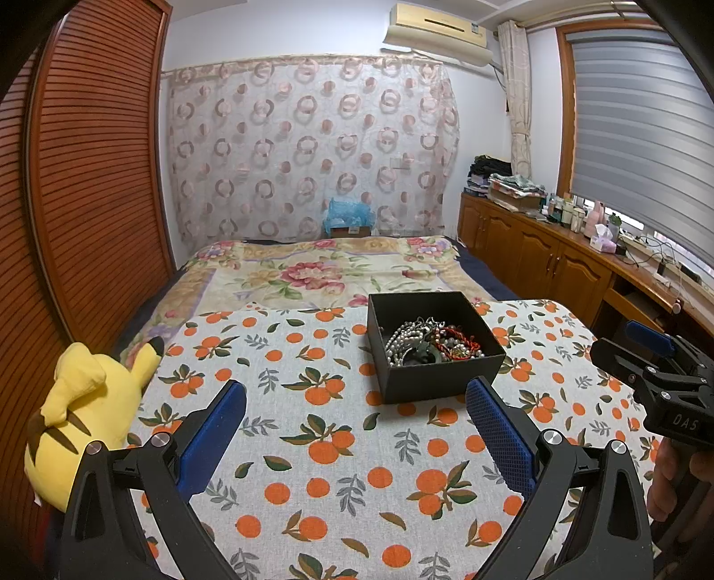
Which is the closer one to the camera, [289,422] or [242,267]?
[289,422]

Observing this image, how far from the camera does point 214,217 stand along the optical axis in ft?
6.211

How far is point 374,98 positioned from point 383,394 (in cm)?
214.6

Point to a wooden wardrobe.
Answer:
[80,178]

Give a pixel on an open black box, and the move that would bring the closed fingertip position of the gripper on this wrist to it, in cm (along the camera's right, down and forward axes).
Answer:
(440, 377), offset (8.1, 3.7, 12.1)

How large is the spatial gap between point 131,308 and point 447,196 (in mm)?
2318

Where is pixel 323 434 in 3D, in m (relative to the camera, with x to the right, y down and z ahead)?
(-0.031, 0.123, 0.236)

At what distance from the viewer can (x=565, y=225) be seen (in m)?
1.376

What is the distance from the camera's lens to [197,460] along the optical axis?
6.4 cm

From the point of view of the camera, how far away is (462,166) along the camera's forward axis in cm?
201.0

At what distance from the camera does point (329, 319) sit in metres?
0.386

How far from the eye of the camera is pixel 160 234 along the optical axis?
1003 millimetres

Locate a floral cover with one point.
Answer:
(321, 272)

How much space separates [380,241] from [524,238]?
940mm

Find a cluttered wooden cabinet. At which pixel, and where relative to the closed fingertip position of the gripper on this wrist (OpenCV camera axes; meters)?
[557, 249], offset (1.129, -0.338, 1.089)

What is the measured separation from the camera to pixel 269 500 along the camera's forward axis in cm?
17.5

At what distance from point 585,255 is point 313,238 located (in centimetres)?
191.6

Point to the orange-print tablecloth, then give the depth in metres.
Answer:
(338, 454), 0.218 metres

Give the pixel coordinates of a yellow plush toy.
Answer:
[85,415]

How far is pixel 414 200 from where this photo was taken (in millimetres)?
2083

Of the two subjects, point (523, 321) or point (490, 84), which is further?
point (490, 84)

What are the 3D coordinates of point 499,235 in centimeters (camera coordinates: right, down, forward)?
(102.3, -49.0, 174.2)

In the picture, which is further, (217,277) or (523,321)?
(217,277)
